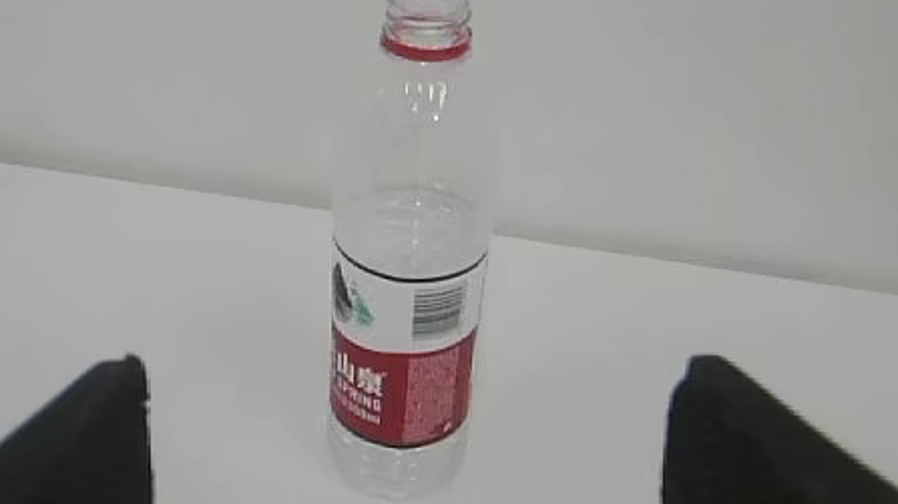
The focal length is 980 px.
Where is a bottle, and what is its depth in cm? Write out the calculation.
Pixel: (414, 147)
Endpoints: (335, 241), (487, 245)
Size in the image = sqrt((487 - 335)^2 + (245 - 241)^2) = 152 px
Real size: about 5.7 cm
Distance = focal length * real size / size in the image = 980 * 5.7 / 152 = 36.8 cm
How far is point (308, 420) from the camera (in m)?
0.466
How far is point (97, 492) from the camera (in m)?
0.099
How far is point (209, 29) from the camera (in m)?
0.583
